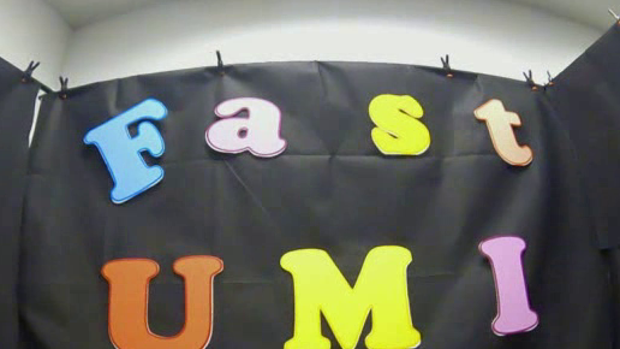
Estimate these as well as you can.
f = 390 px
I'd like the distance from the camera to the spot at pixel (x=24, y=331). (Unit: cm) 73.1
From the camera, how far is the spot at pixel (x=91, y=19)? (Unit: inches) 86.1
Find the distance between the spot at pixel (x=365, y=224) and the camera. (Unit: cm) 102.1
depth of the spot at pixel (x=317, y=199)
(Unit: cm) 104.3
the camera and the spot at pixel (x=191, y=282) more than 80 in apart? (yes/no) no
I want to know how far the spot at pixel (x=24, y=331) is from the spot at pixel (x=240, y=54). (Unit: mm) 1228
